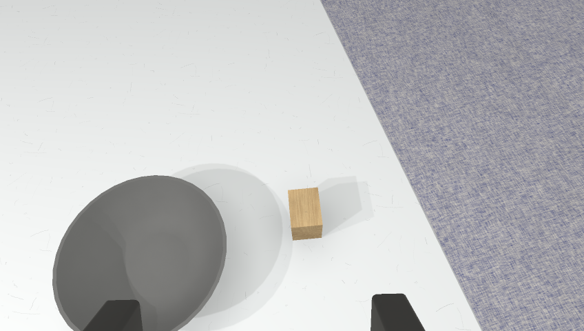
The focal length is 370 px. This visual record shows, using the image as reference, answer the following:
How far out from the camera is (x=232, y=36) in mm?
469

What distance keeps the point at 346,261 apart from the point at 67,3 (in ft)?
1.659

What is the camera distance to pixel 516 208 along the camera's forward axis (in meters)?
1.018

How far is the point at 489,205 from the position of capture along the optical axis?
102.5 cm

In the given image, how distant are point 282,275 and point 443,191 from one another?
2.774 feet

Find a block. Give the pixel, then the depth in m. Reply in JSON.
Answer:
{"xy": [305, 214], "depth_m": 0.315}

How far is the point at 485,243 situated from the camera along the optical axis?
977 millimetres

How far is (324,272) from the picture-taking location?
1.072 ft

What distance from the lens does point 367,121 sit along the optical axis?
400 mm

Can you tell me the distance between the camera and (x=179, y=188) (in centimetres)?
33.5

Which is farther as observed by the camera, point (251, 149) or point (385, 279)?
point (251, 149)

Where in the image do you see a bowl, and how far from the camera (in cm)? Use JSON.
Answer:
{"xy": [142, 253], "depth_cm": 33.7}

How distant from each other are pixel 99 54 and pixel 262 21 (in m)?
0.207

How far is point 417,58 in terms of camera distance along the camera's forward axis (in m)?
1.287

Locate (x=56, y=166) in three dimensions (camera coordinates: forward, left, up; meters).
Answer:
(0.389, 0.247, -0.001)

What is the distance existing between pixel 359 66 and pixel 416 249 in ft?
3.424

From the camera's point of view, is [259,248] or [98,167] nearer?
[259,248]

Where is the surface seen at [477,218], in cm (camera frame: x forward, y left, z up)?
(100.9, -50.3, -14.3)

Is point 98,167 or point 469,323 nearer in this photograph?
point 469,323
